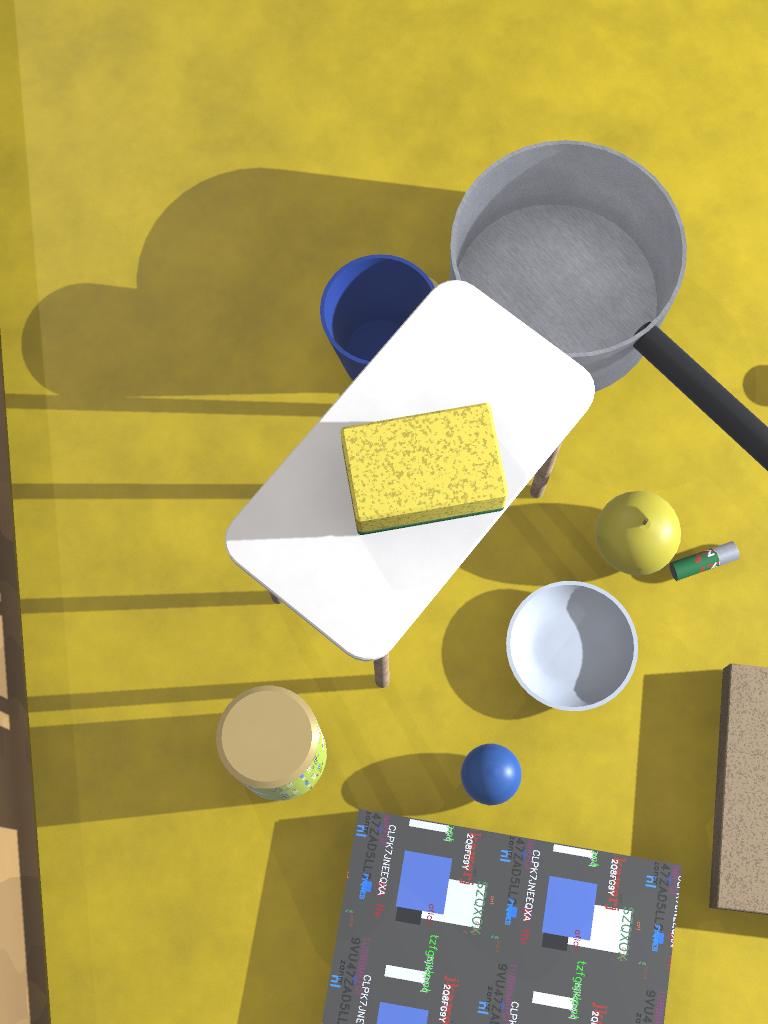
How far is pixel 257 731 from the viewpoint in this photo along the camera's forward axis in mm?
937

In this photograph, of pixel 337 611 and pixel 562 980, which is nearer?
pixel 337 611

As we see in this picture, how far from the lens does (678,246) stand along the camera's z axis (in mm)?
1063

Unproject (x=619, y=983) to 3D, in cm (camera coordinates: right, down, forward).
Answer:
(15.9, 31.9, 98.8)

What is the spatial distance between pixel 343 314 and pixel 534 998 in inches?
19.97

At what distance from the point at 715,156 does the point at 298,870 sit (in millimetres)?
646

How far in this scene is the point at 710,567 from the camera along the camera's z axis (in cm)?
107.7

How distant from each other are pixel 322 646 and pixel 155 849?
0.187m

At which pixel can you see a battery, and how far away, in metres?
(704, 560), 1.074 metres

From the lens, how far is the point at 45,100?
119.2 centimetres

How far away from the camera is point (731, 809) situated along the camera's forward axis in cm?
101.5

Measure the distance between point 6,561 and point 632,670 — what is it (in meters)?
0.481

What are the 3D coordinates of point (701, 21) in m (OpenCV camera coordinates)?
(0.262, -0.405, 1.206)

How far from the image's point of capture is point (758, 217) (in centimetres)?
116.0

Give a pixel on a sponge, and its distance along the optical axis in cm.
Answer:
(424, 468), 85.4 cm

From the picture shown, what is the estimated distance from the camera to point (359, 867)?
1.009 m

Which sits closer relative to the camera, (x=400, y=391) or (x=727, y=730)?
(x=400, y=391)

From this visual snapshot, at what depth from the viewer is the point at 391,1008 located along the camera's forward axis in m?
0.985

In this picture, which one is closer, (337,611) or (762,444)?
(337,611)
